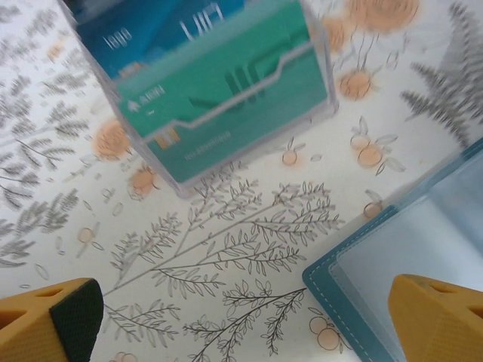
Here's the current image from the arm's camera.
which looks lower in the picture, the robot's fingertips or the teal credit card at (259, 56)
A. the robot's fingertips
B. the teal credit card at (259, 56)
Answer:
A. the robot's fingertips
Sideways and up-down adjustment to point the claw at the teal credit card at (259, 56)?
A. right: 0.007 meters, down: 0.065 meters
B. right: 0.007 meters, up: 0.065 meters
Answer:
B. right: 0.007 meters, up: 0.065 meters
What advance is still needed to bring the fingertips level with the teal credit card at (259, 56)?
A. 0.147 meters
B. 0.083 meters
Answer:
B. 0.083 meters
